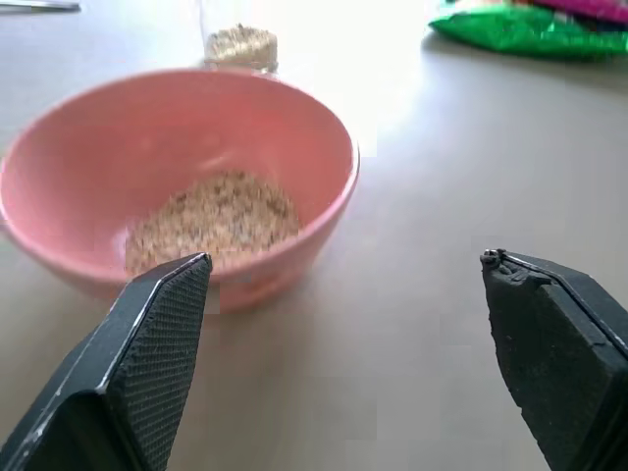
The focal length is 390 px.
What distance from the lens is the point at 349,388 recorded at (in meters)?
0.141

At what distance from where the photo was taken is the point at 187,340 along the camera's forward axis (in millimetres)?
85

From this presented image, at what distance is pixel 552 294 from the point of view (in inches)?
2.80

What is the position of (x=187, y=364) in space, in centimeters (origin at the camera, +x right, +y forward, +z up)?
(-2.6, 8.3, -2.6)

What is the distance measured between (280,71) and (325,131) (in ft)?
0.565

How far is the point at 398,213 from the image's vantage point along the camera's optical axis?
20.4 centimetres

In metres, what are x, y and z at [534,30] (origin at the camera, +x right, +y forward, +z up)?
(0.197, 0.337, 0.185)

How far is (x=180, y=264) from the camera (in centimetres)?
8.9

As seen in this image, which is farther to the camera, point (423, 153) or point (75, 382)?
point (423, 153)

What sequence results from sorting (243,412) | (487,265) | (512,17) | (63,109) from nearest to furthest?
(487,265)
(243,412)
(63,109)
(512,17)

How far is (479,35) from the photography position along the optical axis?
0.353 m

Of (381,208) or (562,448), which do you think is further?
(381,208)

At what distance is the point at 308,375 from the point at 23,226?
0.110 metres

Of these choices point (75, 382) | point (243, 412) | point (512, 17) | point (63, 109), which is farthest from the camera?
point (512, 17)

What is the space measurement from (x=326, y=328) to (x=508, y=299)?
84 mm

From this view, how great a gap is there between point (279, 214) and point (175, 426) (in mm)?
125

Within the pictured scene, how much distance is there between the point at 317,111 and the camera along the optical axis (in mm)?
176

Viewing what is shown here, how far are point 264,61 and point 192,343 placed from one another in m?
0.274

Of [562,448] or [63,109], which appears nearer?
[562,448]

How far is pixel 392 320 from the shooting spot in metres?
0.161

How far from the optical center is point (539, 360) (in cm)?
7.3

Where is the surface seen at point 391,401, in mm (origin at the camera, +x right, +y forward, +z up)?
(29, 137, -55)

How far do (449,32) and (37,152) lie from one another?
359mm
